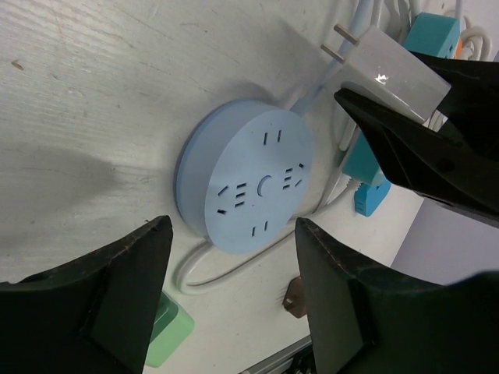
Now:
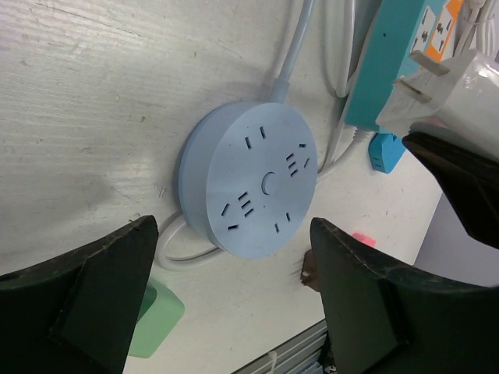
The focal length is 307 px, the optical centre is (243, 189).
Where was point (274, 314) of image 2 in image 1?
[256, 335]
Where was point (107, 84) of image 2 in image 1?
[172, 127]
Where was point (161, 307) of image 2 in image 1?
[179, 321]
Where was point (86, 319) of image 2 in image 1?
on the gripper
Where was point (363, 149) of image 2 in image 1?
[351, 195]
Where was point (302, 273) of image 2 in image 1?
[286, 300]
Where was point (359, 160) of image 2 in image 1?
[346, 204]
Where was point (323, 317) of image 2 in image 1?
[294, 342]
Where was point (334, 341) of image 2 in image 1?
on the gripper
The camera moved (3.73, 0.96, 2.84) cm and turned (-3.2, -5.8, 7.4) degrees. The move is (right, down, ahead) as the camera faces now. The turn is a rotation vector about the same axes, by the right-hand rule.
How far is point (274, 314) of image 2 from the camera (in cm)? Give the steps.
Same point in image 1: (256, 335)
Lens distortion: small
Corrected for the turn = (256, 335) rotated by (3.2, 5.8, -7.4) degrees = (304, 311)
Parallax in x = 304 − 274 = 30 px
Pixels from centre = 304 − 243 = 61 px
Depth = (focal length × move right − pixels from centre × move ahead) ÷ parallax = (307 × 3.73 − 61 × 2.84) ÷ 30 = (1145.11 − 173.24) ÷ 30 = 971.87 ÷ 30 = 32.4 cm
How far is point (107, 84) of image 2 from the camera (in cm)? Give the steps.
Same point in image 1: (172, 127)
Lens distortion: small
Corrected for the turn = (172, 127) rotated by (3.2, 5.8, -7.4) degrees = (195, 118)
Parallax in x = 195 − 107 = 88 px
Pixels from centre = 195 − 243 = -48 px
Depth = (focal length × move right − pixels from centre × move ahead) ÷ parallax = (307 × 3.73 − (-48) × 2.84) ÷ 88 = (1145.11 − (-136.32)) ÷ 88 = 1281.43 ÷ 88 = 14.6 cm
